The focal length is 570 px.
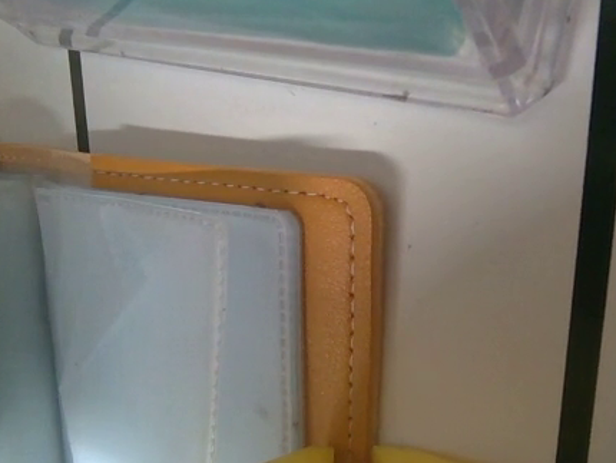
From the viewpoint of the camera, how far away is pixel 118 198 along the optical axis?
10.0 centimetres

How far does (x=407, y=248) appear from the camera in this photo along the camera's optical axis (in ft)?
0.26

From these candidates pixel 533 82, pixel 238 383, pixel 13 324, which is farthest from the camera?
pixel 13 324

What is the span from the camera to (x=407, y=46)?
7.1 centimetres

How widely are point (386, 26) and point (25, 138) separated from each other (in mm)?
97

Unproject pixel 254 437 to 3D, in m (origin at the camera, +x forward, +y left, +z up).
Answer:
(0.092, 0.009, -0.034)

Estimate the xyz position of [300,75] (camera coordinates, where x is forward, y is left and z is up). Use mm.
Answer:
(85, 1, 23)

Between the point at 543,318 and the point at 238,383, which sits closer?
the point at 543,318

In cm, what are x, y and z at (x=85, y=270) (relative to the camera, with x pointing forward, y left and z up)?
(10.6, 4.1, -0.7)

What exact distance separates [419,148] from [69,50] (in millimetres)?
79

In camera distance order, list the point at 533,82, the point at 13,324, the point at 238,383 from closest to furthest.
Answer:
the point at 533,82, the point at 238,383, the point at 13,324

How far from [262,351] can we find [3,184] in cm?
6.2

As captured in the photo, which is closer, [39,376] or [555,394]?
[555,394]

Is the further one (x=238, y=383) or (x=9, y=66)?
(x=9, y=66)

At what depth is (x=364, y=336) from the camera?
3.22 inches

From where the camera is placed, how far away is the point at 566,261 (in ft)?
0.22

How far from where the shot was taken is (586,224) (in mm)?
65

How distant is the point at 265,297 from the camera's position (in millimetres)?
85

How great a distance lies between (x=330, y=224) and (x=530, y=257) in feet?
0.09

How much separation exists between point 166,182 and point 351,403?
48mm

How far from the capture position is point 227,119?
96mm

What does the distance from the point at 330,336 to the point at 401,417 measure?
0.055 ft

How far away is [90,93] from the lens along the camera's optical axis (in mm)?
116
